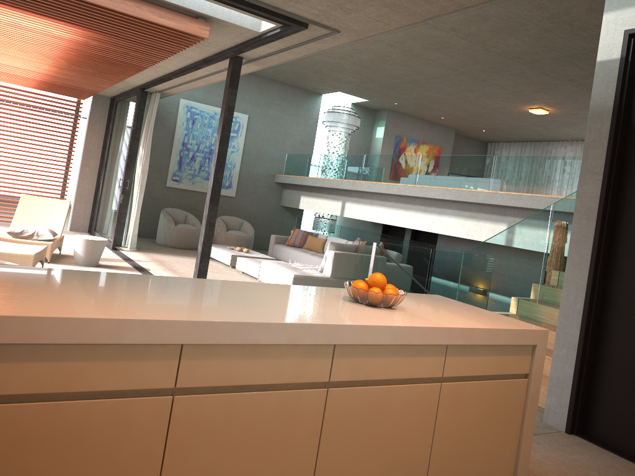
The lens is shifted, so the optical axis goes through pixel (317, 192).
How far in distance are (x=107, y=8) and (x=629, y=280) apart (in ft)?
15.7

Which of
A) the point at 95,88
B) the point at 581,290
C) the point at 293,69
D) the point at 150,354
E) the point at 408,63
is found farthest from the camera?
the point at 293,69

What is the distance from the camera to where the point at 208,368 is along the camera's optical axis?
1.86m

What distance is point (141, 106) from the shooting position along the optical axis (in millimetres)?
10224

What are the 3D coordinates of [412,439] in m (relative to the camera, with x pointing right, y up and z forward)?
(0.41, -1.07, 2.37)

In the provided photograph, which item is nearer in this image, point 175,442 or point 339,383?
point 175,442

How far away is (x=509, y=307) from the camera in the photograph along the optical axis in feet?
19.2

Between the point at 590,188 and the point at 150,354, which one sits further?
the point at 590,188

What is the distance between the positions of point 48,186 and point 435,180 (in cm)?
1043

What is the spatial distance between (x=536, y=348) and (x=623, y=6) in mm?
2803

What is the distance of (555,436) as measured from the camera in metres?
3.87

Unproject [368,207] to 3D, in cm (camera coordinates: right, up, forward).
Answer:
(103, -31, 1104)

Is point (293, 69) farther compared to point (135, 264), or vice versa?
point (293, 69)

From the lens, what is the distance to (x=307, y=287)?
114 inches

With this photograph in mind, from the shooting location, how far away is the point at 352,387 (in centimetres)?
221

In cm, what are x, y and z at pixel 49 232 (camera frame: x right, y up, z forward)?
(-370, -55, 757)

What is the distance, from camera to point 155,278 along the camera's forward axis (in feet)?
8.03

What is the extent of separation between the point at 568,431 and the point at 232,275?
5.92m

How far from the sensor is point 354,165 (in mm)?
11530

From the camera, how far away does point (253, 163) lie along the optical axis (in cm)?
1373

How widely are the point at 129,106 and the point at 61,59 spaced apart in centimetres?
275

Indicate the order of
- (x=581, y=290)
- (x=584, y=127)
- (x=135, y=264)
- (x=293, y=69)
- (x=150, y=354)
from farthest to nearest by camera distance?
(x=584, y=127)
(x=293, y=69)
(x=135, y=264)
(x=581, y=290)
(x=150, y=354)

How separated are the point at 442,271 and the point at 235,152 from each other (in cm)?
682
